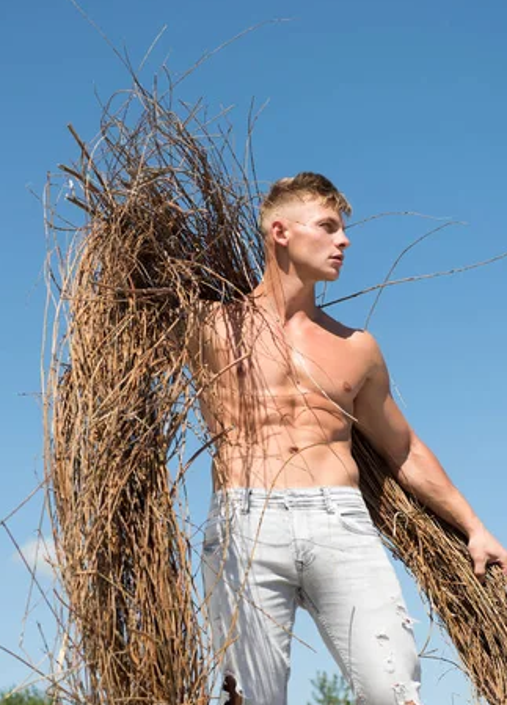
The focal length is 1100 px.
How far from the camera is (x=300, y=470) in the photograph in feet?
10.6

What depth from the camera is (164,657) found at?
115 inches

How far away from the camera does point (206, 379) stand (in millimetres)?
3354

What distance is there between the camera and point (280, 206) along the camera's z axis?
359cm

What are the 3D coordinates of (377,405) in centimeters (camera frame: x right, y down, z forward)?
(41, 18, 364)

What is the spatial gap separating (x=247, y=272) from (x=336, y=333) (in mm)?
416

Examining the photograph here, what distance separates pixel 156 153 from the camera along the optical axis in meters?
3.69

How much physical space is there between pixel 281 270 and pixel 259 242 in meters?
0.23

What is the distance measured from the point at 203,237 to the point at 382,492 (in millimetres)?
1066

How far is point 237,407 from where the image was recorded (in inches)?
131

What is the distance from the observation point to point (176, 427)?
3.27 m

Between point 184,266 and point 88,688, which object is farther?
point 184,266

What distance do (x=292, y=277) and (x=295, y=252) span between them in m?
0.08

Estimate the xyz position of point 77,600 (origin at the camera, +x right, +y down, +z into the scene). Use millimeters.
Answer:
(-469, 661, 2952)

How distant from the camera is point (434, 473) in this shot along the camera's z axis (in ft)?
12.5

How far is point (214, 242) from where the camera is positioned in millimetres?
3725

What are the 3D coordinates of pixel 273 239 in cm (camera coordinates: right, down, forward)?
(7, -37, 357)

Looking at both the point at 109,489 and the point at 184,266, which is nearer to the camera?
the point at 109,489

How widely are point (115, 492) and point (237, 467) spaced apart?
389mm

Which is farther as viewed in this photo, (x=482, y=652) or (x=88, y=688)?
(x=482, y=652)

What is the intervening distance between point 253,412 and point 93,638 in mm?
818
